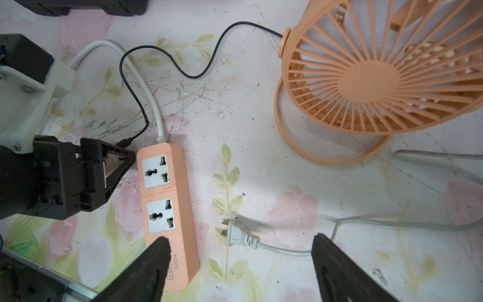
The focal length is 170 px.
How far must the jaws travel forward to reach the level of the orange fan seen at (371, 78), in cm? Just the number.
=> 6.7
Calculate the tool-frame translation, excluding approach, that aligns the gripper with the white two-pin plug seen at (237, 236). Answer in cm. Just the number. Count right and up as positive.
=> -0.3, -8.5
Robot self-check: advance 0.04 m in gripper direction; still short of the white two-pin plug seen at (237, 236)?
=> Yes
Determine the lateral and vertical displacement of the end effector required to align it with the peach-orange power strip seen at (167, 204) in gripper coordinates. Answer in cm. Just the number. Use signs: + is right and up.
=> -8.9, -6.1
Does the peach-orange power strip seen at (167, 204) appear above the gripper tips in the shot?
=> Yes
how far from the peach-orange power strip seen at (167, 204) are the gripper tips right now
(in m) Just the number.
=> 0.141
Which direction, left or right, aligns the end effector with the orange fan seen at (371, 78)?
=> right
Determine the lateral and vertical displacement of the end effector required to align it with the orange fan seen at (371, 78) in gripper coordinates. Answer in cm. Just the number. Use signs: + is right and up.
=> 9.4, 7.5
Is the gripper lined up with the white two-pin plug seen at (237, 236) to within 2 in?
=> No
